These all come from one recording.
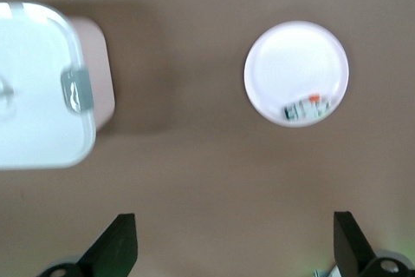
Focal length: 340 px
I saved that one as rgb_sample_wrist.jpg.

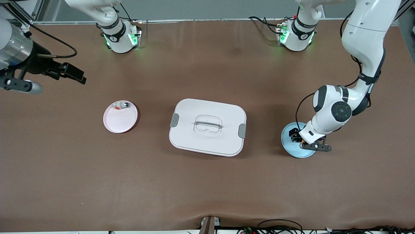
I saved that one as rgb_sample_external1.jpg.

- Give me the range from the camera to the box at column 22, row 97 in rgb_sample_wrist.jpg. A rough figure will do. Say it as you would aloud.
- Four hundred eighty-one millimetres.
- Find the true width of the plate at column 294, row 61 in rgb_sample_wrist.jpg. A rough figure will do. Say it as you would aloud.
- One hundred eighty-seven millimetres.
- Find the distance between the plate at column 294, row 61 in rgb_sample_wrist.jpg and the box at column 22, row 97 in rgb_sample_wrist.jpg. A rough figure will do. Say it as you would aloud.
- Four hundred twenty-seven millimetres.
